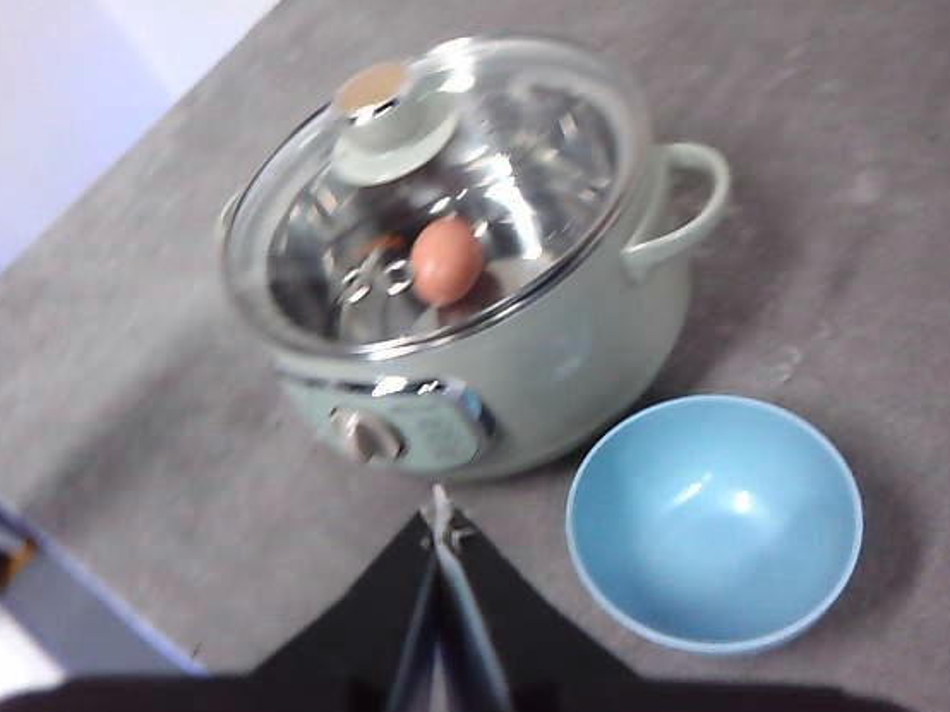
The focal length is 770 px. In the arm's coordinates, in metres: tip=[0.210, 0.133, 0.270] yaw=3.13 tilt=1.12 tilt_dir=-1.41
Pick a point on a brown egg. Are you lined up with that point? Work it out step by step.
Brown egg: pixel (444, 258)
Going straight down, the gripper lands: below the image
Error right in the image ≈ -0.053 m
Error up in the image ≈ 0.277 m
Image right, in the arm's axes = (cos(yaw), sin(yaw)) = (cos(3.13), sin(3.13)) = (-1.000, 0.012)
Image up, in the arm's axes = (-sin(yaw), cos(yaw)) = (-0.012, -1.000)
Move = error right · image right + error up · image up = -0.053 · (-1.000, 0.012) + 0.277 · (-0.012, -1.000) = (0.050, -0.278) m
Target = tip + move = (0.210, 0.133) + (0.050, -0.278) = (0.260, -0.145) m
Length of the move = √(0.050² + (-0.278)²) = 0.282 m
Lined up (within 0.02 m)? 0.282 ≥ 0.02, so no
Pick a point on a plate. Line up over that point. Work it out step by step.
Plate: pixel (714, 518)
Going straight down, the gripper lands: below the image
Error right in the image ≈ 0.061 m
Error up in the image ≈ 0.130 m
Image right, in the arm's axes = (cos(yaw), sin(yaw)) = (cos(3.13), sin(3.13)) = (-1.000, 0.012)
Image up, in the arm's axes = (-sin(yaw), cos(yaw)) = (-0.012, -1.000)
Move = error right · image right + error up · image up = 0.061 · (-1.000, 0.012) + 0.130 · (-0.012, -1.000) = (-0.063, -0.129) m
Target = tip + move = (0.210, 0.133) + (-0.063, -0.129) = (0.147, 0.004) m
Length of the move = √((-0.063)² + (-0.129)²) = 0.144 m
Already lined up (within 0.02 m)? 0.144 ≥ 0.02, so no
